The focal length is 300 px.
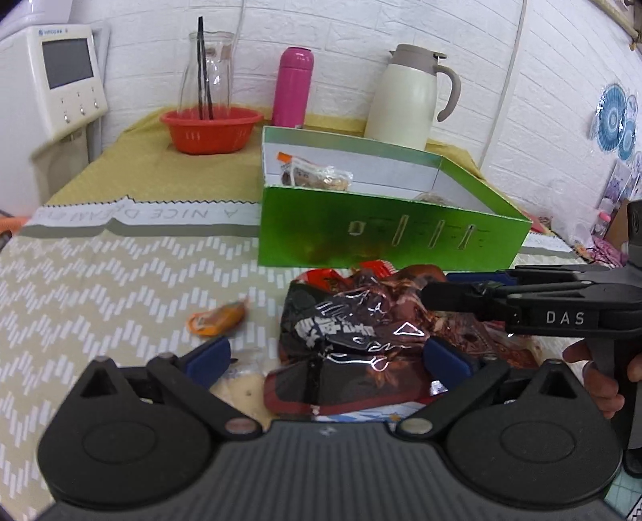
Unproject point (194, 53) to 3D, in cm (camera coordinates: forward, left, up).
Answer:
(34.2, 21.3, 33.1)

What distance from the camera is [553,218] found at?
0.79 metres

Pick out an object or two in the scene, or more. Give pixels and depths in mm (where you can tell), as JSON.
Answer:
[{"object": "red basket", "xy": [211, 128], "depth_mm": 392}, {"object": "black foil packet", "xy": [345, 333]}, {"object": "small orange packet", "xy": [219, 319], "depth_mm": 172}, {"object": "pink bottle", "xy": [293, 86], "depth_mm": 463}, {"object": "green box", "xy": [385, 237], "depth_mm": 239}, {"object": "cream thermos jug", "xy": [409, 100], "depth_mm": 490}]

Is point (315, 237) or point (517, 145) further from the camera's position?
point (517, 145)

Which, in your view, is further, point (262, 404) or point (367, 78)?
point (367, 78)

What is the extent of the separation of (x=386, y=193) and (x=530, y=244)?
0.816ft

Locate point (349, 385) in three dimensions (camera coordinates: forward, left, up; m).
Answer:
(0.132, -0.008, -0.056)

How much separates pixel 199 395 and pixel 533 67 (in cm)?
98.4

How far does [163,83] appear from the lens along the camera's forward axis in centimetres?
45.7

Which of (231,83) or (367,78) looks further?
(367,78)

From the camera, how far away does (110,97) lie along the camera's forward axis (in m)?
0.43

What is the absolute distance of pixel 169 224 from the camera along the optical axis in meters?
0.26

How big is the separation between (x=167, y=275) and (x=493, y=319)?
22.2 centimetres

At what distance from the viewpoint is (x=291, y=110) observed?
488mm

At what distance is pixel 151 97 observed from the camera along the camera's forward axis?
1.527 feet

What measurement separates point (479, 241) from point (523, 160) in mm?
728

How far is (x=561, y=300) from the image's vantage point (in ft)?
0.36

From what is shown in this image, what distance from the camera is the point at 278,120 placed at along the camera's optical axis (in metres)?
0.50
